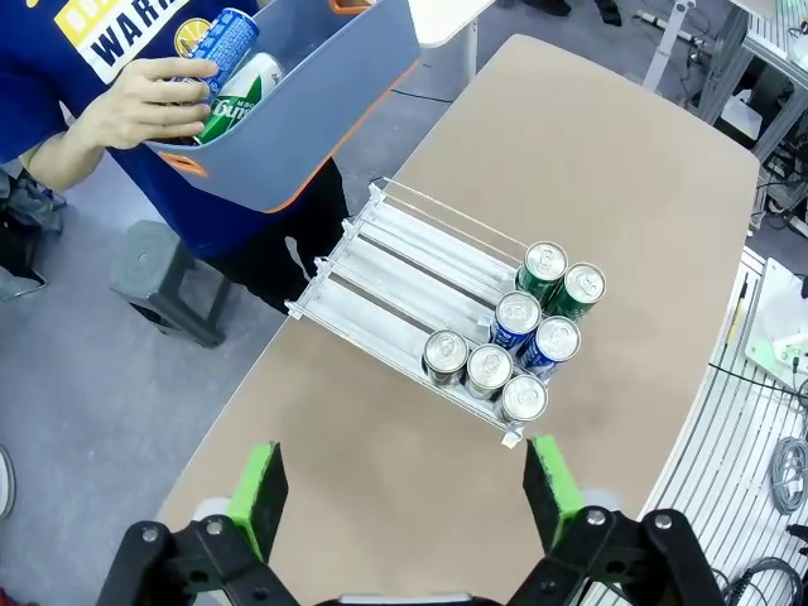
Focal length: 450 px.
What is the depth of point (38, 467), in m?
1.55
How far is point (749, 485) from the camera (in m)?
0.66
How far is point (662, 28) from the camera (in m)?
1.95
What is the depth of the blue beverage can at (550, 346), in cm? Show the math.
True size ≈ 4.7 cm
Edge pixels: (534, 335), (569, 358)
Size in the image = √((569 − 534)² + (358 − 335)²) = 42 px
Depth = focal length × true size ÷ size in the image = 450 × 4.7 ÷ 42 = 50.4 cm
